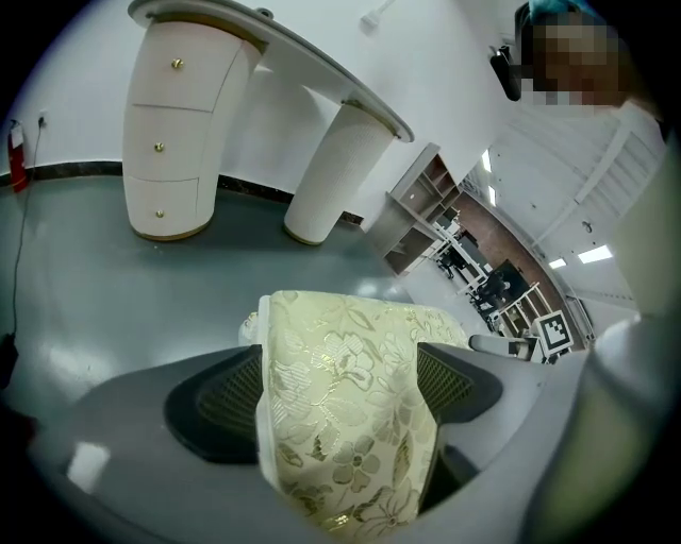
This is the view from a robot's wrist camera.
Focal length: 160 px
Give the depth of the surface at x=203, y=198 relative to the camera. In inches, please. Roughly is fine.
18
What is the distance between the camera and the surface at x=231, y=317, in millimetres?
432
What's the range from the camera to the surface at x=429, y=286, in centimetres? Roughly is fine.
250
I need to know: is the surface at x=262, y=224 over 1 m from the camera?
no
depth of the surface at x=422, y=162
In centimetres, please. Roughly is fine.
116
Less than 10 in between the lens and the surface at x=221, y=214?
no
